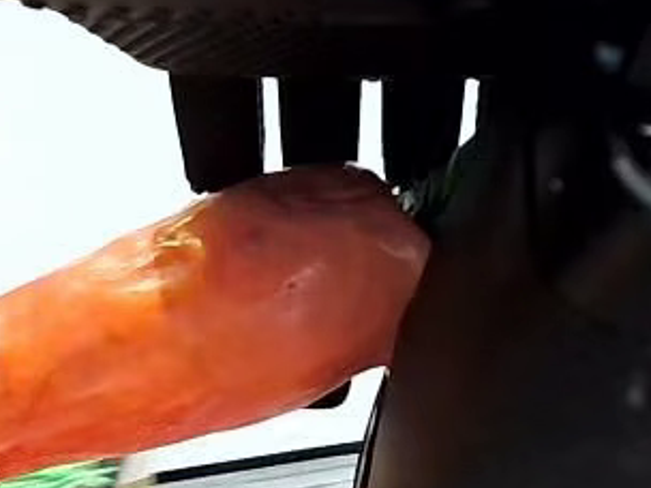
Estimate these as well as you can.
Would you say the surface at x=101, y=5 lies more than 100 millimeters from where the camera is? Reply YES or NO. NO.
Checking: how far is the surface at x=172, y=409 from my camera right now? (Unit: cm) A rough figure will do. 9 centimeters.
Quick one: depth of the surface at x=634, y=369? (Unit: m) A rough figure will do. 0.06 meters.
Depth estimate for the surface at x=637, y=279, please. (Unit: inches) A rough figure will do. 2 inches.
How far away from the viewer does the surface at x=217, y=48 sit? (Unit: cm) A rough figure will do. 7 centimeters.
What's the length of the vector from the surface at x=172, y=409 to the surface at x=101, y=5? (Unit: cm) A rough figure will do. 5 centimeters.
